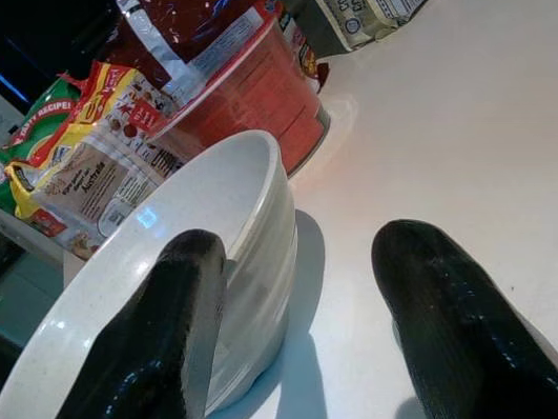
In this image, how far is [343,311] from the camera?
6.94 inches

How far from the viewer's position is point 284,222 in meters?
0.149

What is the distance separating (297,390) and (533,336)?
0.116m

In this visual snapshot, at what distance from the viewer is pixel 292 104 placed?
0.979ft

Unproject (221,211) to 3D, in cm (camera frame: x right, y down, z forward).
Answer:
(-3.3, 0.1, 23.8)

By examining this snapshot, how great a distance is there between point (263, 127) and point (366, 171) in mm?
82

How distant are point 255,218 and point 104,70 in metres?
0.314

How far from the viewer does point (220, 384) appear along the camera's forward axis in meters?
0.148

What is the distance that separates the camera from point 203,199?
0.798 feet

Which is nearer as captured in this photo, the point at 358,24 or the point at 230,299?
the point at 230,299

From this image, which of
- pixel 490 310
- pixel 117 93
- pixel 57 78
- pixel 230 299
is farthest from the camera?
pixel 57 78

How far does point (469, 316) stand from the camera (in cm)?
6.6

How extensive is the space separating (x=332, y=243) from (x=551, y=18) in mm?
164

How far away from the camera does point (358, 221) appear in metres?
0.214

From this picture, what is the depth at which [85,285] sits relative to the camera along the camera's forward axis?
0.241 metres

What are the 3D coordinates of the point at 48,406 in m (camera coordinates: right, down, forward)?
(-0.102, 0.088, 0.185)

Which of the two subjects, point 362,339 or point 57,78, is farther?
point 57,78

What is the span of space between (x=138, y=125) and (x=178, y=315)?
31.1 centimetres

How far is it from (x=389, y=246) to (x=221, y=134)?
0.682 ft

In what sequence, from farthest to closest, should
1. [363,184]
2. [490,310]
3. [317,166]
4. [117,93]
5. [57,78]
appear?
[57,78]
[117,93]
[317,166]
[363,184]
[490,310]

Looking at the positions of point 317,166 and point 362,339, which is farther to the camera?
point 317,166

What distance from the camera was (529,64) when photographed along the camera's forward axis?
0.685ft

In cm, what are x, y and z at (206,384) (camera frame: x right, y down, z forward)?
(-1.5, 3.5, 8.5)
